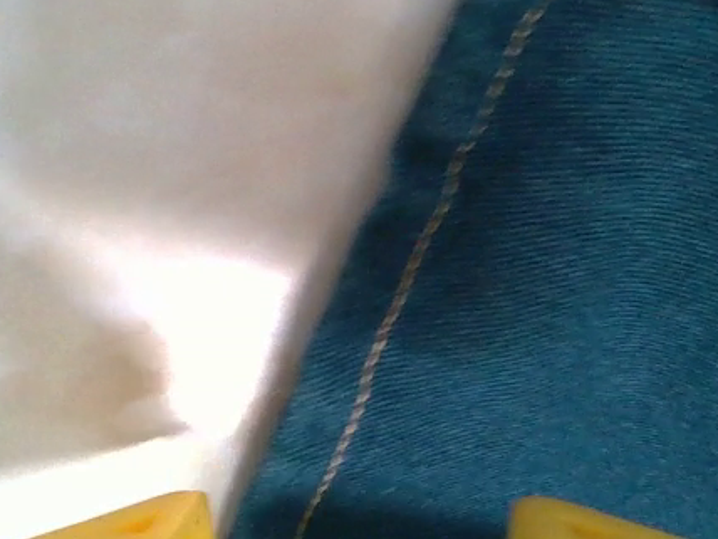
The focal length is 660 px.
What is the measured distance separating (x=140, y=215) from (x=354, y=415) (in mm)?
48

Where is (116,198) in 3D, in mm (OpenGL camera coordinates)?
(-32, 9, -87)

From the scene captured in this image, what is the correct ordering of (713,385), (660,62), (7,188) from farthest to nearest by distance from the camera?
1. (713,385)
2. (660,62)
3. (7,188)

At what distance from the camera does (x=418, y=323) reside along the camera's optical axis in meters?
0.108

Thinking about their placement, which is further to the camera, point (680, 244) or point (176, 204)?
point (680, 244)

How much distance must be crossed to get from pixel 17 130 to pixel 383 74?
49 mm

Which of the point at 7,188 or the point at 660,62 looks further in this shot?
the point at 660,62

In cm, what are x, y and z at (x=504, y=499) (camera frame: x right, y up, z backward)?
(2.9, -4.6, -13.1)

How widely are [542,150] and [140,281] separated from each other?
0.064m

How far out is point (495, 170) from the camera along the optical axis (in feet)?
0.342

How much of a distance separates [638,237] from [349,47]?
6.1 centimetres

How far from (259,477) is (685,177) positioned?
3.52 inches

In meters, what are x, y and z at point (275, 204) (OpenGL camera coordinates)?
(-0.012, 0.009, -0.096)

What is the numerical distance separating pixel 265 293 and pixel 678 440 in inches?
3.90

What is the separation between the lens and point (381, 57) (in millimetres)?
94

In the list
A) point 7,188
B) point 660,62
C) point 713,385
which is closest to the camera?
point 7,188

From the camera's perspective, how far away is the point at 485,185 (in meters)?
0.105

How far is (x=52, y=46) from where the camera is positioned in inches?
3.09

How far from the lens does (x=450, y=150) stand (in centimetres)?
10.2

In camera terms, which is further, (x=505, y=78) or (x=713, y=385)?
(x=713, y=385)

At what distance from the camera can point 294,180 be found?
0.315 ft

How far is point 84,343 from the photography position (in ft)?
0.305

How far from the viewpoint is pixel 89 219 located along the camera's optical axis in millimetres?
87
